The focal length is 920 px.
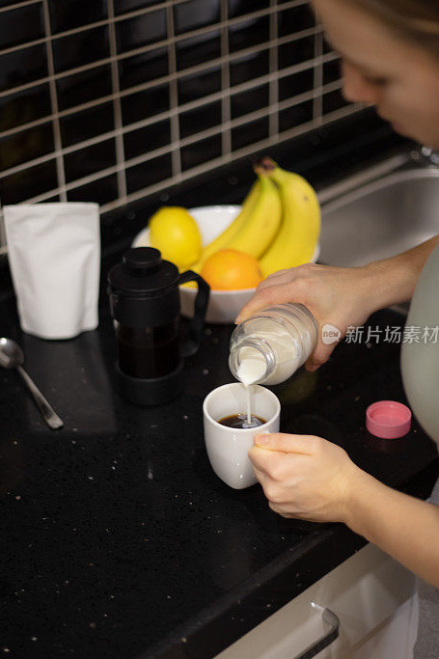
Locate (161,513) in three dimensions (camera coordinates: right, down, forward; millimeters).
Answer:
(-65, 206, 1027)

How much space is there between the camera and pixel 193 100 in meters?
1.59

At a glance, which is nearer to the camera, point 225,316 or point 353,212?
point 225,316

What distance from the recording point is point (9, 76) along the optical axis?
131 centimetres

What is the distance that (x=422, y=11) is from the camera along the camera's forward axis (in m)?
0.62

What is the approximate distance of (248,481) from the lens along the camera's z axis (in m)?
1.04

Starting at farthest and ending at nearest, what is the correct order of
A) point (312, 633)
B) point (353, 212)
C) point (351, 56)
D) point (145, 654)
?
point (353, 212)
point (312, 633)
point (145, 654)
point (351, 56)

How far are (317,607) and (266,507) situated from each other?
13 cm

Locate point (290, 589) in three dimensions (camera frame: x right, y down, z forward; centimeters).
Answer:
(7, 27, 96)

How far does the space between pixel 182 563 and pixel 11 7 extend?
31.4 inches

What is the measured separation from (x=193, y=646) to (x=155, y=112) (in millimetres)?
938

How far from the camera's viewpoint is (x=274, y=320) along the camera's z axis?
108 centimetres

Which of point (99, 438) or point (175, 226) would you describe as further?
point (175, 226)

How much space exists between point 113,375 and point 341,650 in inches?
18.3

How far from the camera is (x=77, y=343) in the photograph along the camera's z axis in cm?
134

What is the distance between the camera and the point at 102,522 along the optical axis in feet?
3.33

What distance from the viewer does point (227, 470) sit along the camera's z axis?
1.03 meters

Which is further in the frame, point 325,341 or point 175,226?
point 175,226

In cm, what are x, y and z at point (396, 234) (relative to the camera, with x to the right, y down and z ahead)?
(35, -19, 183)

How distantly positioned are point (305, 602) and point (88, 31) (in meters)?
0.88

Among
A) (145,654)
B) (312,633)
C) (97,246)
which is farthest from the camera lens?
(97,246)

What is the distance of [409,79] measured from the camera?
0.66m

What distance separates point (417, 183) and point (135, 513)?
3.49ft
